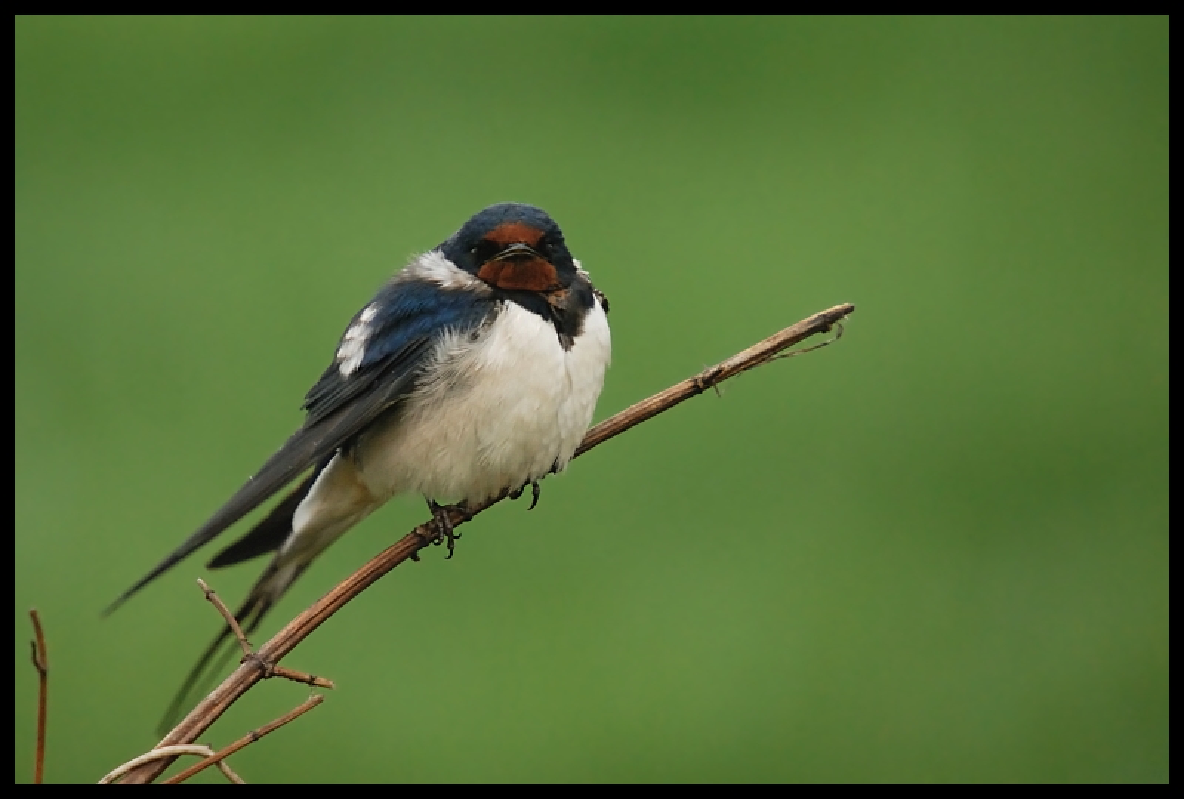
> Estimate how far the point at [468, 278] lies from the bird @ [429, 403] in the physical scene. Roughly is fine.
29 mm
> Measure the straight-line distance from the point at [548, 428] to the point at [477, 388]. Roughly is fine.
20 mm
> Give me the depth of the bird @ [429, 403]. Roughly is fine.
428 mm
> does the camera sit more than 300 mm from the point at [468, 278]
yes
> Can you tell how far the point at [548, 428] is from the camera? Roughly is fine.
416 mm
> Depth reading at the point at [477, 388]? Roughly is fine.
424 mm
